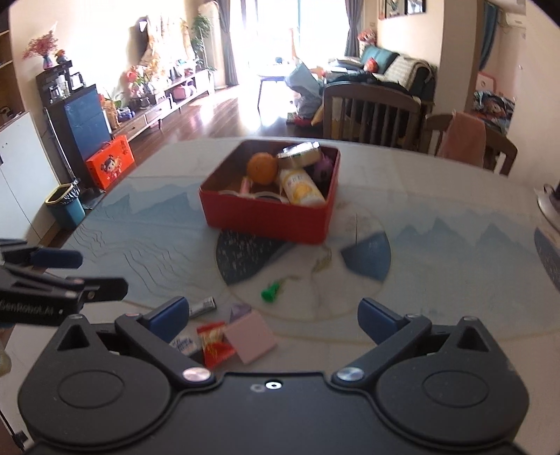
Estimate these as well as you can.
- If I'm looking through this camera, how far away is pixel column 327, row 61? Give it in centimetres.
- 370.7 centimetres.
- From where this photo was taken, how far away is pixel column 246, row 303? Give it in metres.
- 0.288 metres.
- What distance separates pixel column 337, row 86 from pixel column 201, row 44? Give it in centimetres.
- 370.8 centimetres.
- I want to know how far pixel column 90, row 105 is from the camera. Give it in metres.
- 1.579 metres.
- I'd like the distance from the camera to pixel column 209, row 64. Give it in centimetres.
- 366.3 centimetres.
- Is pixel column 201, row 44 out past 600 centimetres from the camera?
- No.
